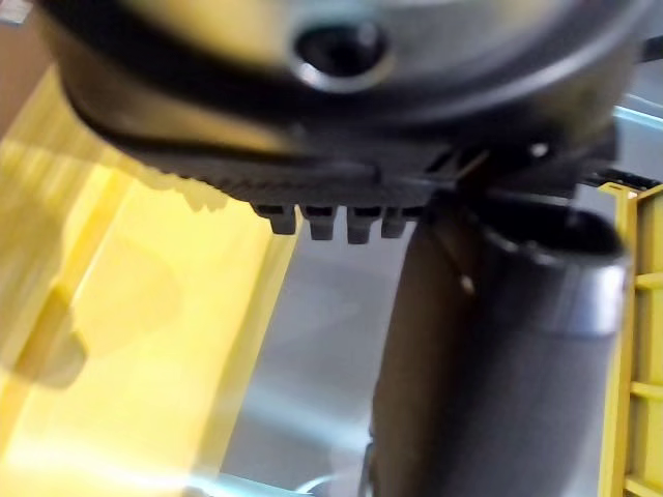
Input: Looking at this photo, is the surface at (118,341) or the surface at (390,98) farther from where the picture was taken?
A) the surface at (390,98)
B) the surface at (118,341)
Output: B
Input: Report the depth value at the surface at (410,273).
A) 14 millimeters
B) 6 millimeters
C) 30 millimeters
D) 66 millimeters
Output: D
Input: The surface at (546,171) vs the surface at (67,294): is the first one nearer the camera?
A) Yes
B) No
Output: A
